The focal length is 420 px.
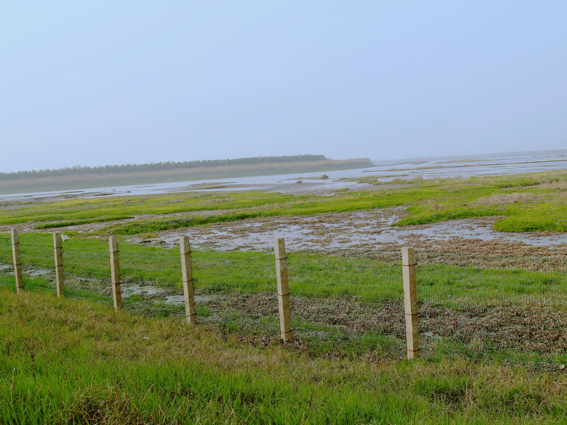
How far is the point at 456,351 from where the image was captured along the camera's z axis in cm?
699

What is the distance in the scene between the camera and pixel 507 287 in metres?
10.0

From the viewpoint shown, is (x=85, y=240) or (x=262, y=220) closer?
(x=85, y=240)

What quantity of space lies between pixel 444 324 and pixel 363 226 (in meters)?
18.7

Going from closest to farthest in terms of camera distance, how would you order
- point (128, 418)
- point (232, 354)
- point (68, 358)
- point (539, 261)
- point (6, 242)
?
1. point (128, 418)
2. point (68, 358)
3. point (232, 354)
4. point (539, 261)
5. point (6, 242)

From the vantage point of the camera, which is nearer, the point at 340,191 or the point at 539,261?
the point at 539,261

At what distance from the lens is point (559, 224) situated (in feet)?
70.3

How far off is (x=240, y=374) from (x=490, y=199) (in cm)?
3358

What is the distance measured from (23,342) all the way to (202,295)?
19.0ft

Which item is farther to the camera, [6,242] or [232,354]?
[6,242]

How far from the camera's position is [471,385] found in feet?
17.0

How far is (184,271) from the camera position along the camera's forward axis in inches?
355

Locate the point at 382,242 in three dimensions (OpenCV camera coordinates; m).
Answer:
(4.81, 1.44, 20.44)

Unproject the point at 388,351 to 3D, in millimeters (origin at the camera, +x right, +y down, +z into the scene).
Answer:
(1795, 2383, 7222)

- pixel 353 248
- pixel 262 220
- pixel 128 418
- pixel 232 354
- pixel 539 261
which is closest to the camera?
pixel 128 418

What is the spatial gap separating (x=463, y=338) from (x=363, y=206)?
31698mm

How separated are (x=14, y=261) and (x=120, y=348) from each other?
782 centimetres

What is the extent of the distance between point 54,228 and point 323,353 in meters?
35.9

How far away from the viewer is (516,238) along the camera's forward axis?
1952cm

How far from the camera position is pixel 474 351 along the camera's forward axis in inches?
273

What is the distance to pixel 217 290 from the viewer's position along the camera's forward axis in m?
12.6

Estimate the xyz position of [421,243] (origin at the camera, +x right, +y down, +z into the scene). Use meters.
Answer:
(6.35, 1.41, 19.36)

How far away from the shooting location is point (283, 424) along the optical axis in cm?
380
